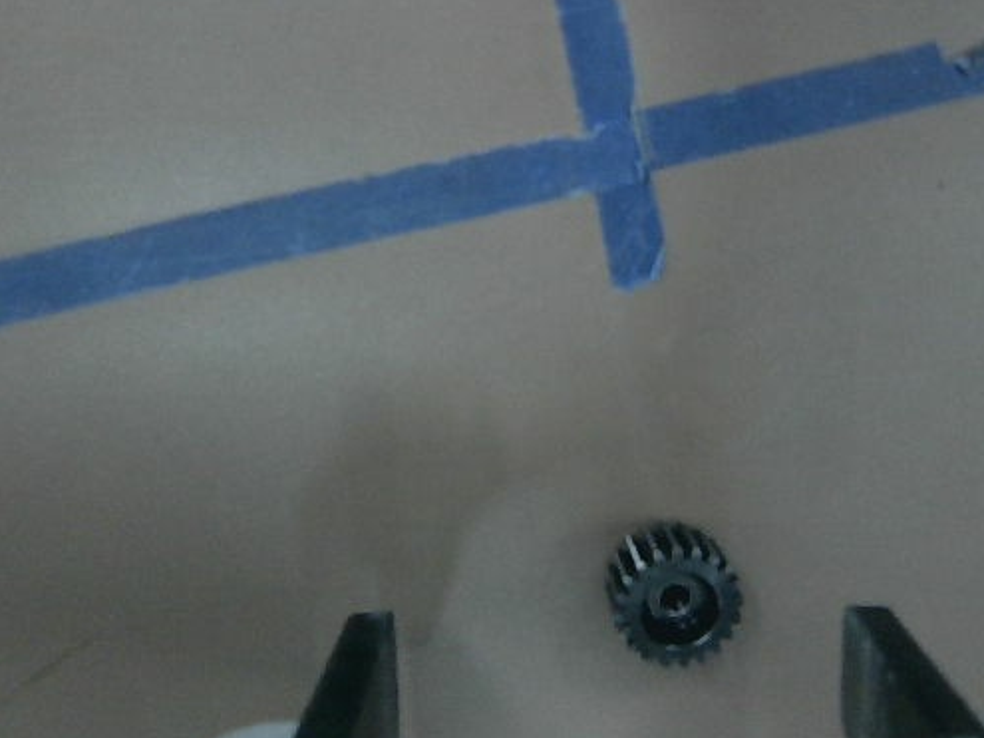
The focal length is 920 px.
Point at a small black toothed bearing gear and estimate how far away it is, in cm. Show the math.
Pixel: (672, 589)
Opposite edges: (656, 523), (690, 658)
Size in pixels = sqrt((690 - 656)^2 + (658 - 523)^2) = 139 px
Physical size: about 2.3 cm
Distance = focal length * physical size / size in pixels = 920 * 2.3 / 139 = 15.2 cm
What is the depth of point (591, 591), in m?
0.16
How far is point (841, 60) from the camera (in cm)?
14.8
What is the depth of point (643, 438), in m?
0.16
